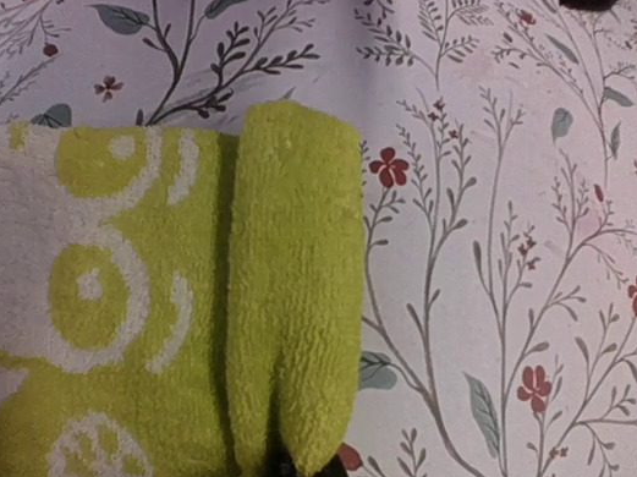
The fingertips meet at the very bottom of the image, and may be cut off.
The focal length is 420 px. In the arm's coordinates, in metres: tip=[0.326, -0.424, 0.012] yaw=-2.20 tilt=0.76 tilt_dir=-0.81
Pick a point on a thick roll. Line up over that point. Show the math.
Thick roll: pixel (296, 301)
Where the gripper would land: (300, 462)
Gap right in the picture ≈ -0.004 m
Gap up in the picture ≈ 0.040 m
Picture right, in the arm's axes = (cos(yaw), sin(yaw)) = (cos(-2.20), sin(-2.20)) = (-0.589, -0.808)
Picture up, in the arm's axes = (-sin(yaw), cos(yaw)) = (0.808, -0.589)
Move = gap right × picture right + gap up × picture up = -0.004 × (-0.589, -0.808) + 0.040 × (0.808, -0.589) = (0.035, -0.020) m
New position = tip + move = (0.326, -0.424) + (0.035, -0.020) = (0.361, -0.444) m
Length of the move = √(0.035² + (-0.020)²) = 0.040 m
Lined up before moving (within 0.02 m)? 0.040 ≥ 0.02, so no
